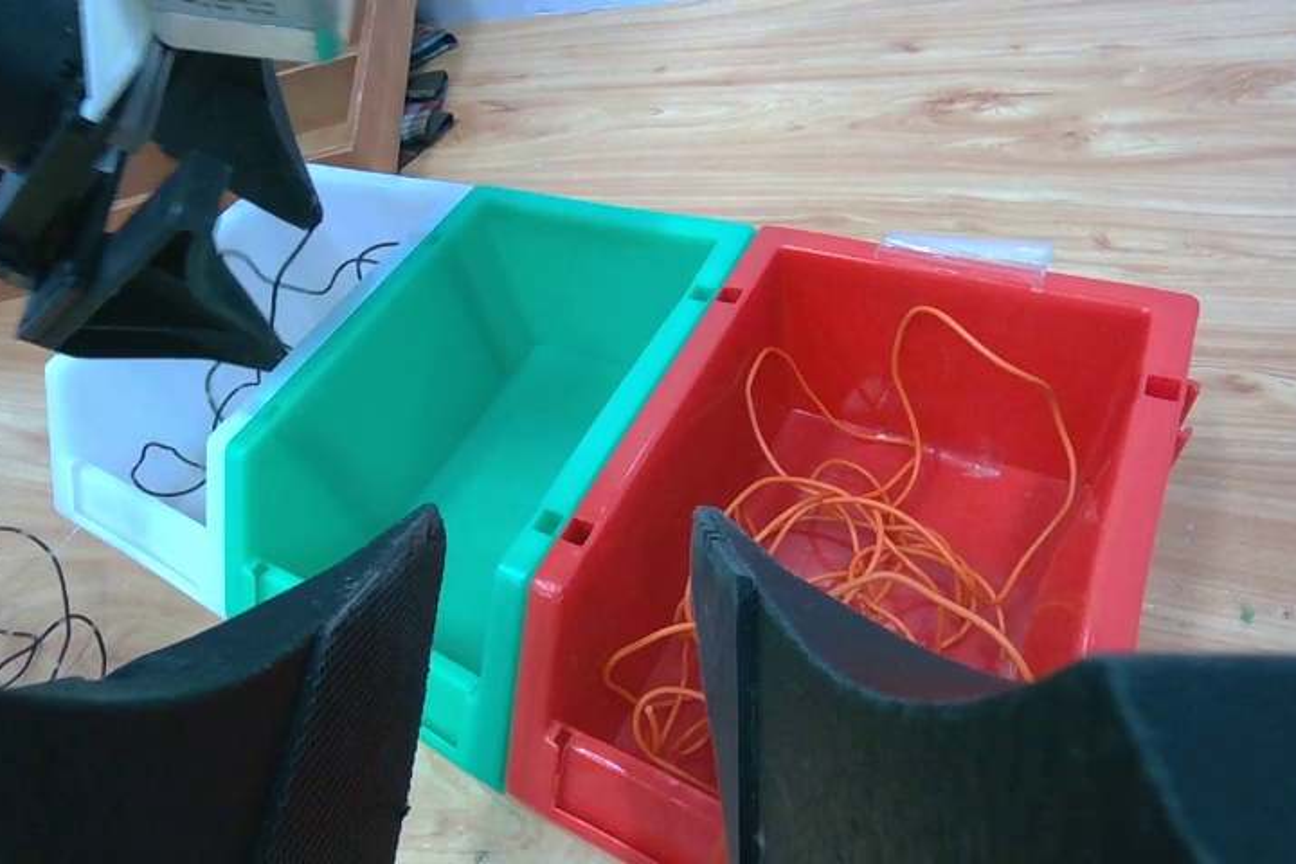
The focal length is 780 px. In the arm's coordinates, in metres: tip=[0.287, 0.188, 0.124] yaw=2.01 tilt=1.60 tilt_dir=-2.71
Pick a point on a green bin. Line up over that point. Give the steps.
Green bin: at (461, 405)
Where the gripper would land: (656, 711)
Error right in the image ≈ -0.075 m
Error up in the image ≈ 0.136 m
Image right, in the arm's axes = (cos(yaw), sin(yaw)) = (cos(2.01), sin(2.01)) = (-0.425, 0.905)
Image up, in the arm's axes = (-sin(yaw), cos(yaw)) = (-0.905, -0.425)
Move = error right × image right + error up × image up = -0.075 × (-0.425, 0.905) + 0.136 × (-0.905, -0.425) = (-0.091, -0.126) m
Goal = tip + move = (0.287, 0.188) + (-0.091, -0.126) = (0.196, 0.062) m
Distance to move = √((-0.091)² + (-0.126)²) = 0.155 m
Lined up before moving (within 0.02 m)? 0.155 ≥ 0.02, so no
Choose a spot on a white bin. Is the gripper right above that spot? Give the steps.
White bin: at (126, 404)
Where the gripper would land: (656, 711)
Error right in the image ≈ -0.215 m
Error up in the image ≈ 0.137 m
Image right, in the arm's axes = (cos(yaw), sin(yaw)) = (cos(2.01), sin(2.01)) = (-0.425, 0.905)
Image up, in the arm's axes = (-sin(yaw), cos(yaw)) = (-0.905, -0.425)
Move = error right × image right + error up × image up = -0.215 × (-0.425, 0.905) + 0.137 × (-0.905, -0.425) = (-0.033, -0.253) m
Goal = tip + move = (0.287, 0.188) + (-0.033, -0.253) = (0.254, -0.065) m
Distance to move = √((-0.033)² + (-0.253)²) = 0.255 m
Lined up (within 0.02 m)? 0.255 ≥ 0.02, so no
